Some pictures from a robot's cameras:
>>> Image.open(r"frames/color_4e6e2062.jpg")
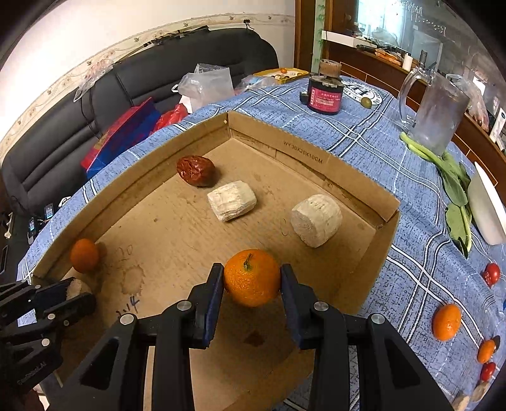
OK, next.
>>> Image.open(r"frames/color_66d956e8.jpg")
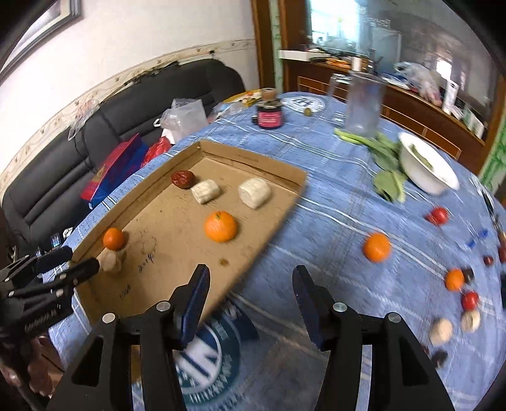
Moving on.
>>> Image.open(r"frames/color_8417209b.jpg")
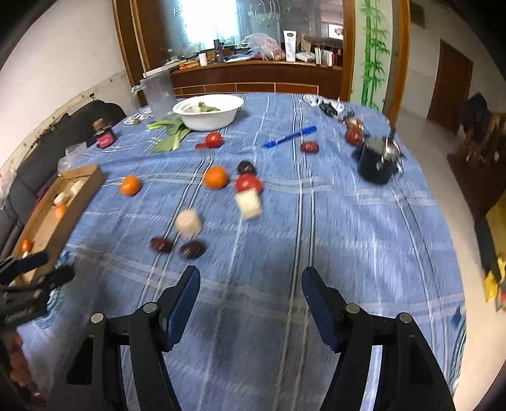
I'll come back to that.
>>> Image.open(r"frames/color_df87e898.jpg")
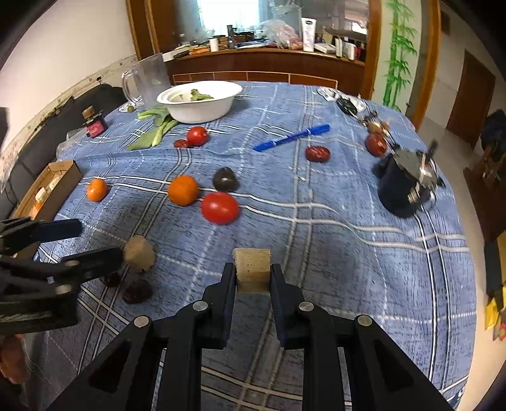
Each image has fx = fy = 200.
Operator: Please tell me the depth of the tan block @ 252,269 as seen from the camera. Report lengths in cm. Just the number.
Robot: 10.9
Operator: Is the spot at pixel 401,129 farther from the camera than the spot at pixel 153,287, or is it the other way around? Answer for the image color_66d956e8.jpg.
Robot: spot at pixel 401,129
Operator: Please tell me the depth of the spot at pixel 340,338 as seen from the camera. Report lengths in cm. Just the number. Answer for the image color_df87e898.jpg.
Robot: 6.2
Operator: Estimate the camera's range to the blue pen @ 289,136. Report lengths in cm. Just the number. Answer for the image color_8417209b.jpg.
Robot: 32.5
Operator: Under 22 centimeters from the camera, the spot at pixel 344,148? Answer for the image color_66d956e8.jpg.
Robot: no
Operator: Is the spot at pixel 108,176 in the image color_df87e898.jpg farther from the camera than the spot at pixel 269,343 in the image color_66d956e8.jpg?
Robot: yes
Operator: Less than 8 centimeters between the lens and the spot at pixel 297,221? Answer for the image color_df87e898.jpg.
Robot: no
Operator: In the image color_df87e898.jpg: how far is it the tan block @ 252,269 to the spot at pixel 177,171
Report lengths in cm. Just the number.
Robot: 17.2
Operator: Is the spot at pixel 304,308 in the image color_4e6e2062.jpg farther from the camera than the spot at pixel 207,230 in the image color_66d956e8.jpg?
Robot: no
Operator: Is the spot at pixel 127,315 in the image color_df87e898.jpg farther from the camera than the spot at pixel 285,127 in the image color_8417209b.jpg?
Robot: no
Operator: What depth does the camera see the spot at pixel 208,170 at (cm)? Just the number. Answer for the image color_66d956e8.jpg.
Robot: 31.0
